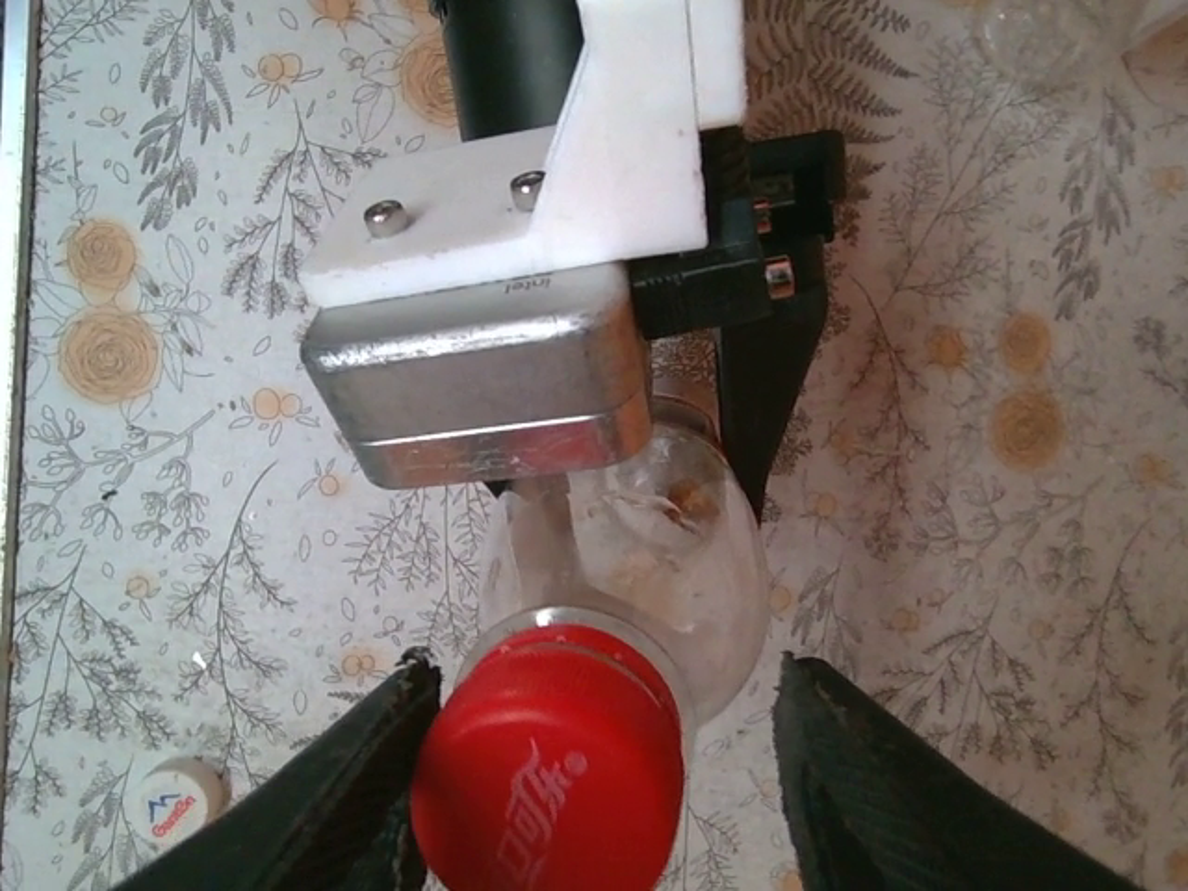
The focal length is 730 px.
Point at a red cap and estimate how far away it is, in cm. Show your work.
Location: (548, 761)
Edge pixels: (420, 753), (682, 753)
Apparent span = 682 - 420 = 262 px
Physical span ≈ 2.8 cm
Distance = focal length * physical span / apparent span = 730 * 2.8 / 262 = 7.8 cm
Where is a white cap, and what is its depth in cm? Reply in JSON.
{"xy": [177, 802], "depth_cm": 29.3}
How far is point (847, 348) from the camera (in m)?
0.327
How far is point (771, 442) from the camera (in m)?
0.157
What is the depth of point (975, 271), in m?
0.332
